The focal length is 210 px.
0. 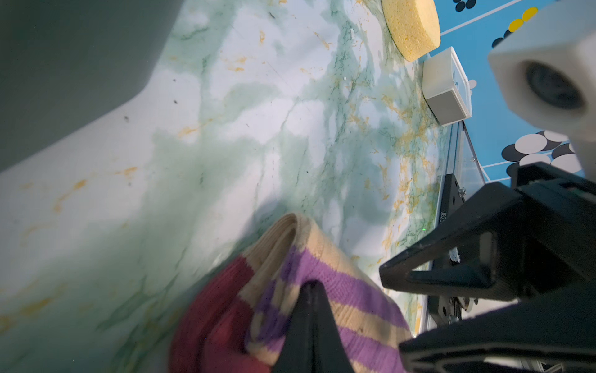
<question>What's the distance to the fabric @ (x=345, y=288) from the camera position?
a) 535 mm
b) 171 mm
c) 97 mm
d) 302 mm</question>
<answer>c</answer>
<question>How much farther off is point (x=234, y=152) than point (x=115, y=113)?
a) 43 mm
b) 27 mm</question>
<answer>b</answer>
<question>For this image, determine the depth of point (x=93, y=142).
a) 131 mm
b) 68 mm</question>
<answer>b</answer>
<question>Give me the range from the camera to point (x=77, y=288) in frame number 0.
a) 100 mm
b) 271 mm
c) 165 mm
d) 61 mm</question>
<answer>d</answer>
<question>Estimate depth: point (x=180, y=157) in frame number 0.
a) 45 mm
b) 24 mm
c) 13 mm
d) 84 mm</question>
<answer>d</answer>
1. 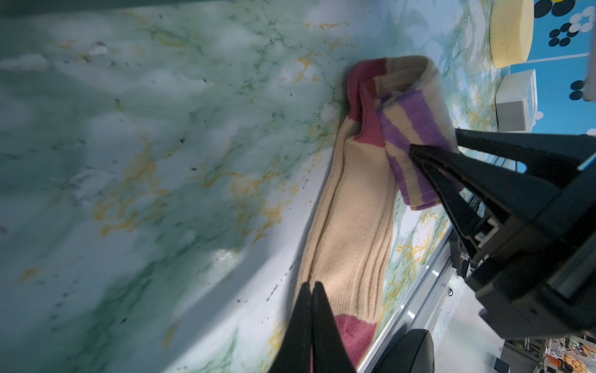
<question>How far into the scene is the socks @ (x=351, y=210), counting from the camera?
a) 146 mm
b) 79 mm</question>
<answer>a</answer>
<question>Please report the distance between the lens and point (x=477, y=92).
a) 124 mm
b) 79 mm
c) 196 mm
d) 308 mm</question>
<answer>d</answer>
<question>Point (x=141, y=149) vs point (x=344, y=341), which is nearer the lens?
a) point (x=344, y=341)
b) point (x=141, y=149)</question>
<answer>b</answer>
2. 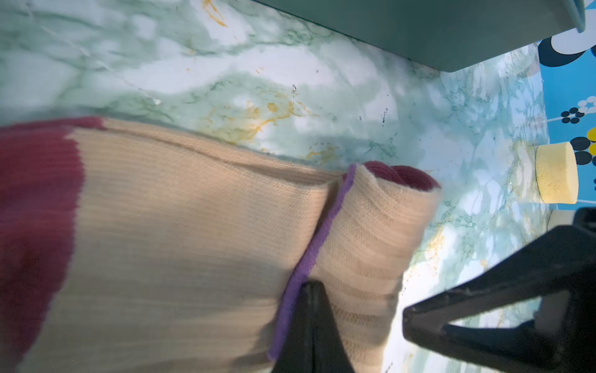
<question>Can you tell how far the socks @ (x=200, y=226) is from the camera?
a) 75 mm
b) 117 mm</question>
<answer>a</answer>
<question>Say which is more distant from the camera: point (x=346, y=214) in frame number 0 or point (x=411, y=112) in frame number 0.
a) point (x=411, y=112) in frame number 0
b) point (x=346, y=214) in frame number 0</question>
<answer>a</answer>
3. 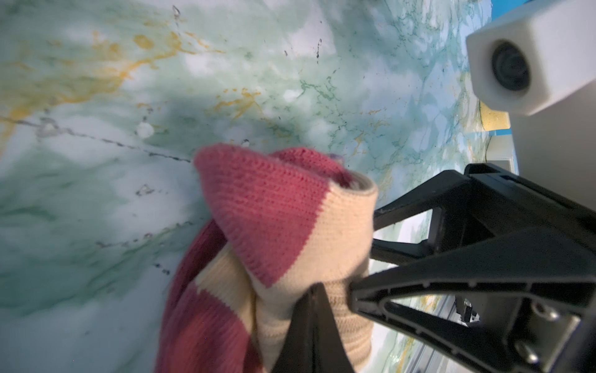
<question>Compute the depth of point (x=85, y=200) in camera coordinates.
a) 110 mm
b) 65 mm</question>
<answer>b</answer>
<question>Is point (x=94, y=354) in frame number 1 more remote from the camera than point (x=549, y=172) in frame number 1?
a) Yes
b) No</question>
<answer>b</answer>
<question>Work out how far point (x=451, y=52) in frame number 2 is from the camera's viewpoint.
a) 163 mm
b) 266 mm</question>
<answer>a</answer>
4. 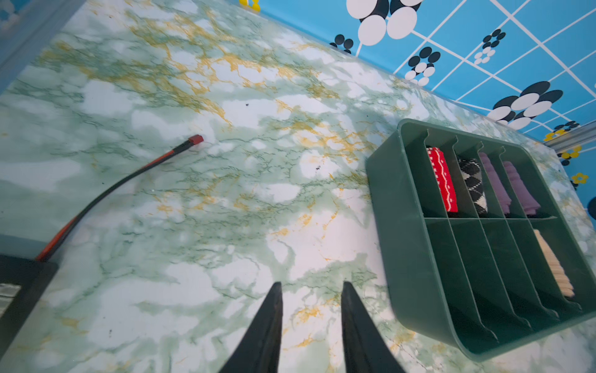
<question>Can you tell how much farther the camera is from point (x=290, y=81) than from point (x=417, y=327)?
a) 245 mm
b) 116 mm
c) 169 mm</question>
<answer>b</answer>
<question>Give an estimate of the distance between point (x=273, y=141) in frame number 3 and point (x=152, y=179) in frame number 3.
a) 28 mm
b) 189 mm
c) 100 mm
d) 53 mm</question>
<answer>d</answer>
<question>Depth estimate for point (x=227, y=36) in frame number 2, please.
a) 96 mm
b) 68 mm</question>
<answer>a</answer>
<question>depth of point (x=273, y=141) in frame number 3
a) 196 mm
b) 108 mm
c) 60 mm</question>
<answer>b</answer>
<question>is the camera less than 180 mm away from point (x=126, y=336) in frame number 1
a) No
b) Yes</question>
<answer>b</answer>
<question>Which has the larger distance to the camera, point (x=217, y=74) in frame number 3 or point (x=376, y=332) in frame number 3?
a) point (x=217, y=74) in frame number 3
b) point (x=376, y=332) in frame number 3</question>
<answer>b</answer>
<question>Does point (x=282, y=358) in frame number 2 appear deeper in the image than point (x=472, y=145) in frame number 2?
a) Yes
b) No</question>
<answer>b</answer>
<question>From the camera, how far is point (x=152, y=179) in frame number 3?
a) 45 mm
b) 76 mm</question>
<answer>b</answer>
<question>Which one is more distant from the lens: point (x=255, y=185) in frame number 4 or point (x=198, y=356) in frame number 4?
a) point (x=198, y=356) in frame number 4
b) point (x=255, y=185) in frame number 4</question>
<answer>b</answer>
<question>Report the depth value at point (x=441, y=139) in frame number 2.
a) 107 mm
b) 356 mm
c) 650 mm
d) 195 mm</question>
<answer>d</answer>
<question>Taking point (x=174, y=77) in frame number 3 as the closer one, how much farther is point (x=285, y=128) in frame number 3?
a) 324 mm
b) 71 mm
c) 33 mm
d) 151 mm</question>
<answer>c</answer>
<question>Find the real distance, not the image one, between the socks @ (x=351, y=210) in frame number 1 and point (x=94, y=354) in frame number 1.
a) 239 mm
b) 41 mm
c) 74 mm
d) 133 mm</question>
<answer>d</answer>
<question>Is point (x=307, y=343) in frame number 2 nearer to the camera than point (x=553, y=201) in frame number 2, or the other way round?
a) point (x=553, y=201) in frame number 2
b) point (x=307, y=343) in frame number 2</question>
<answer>b</answer>
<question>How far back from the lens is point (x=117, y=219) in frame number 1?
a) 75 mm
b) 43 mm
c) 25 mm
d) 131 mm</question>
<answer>a</answer>
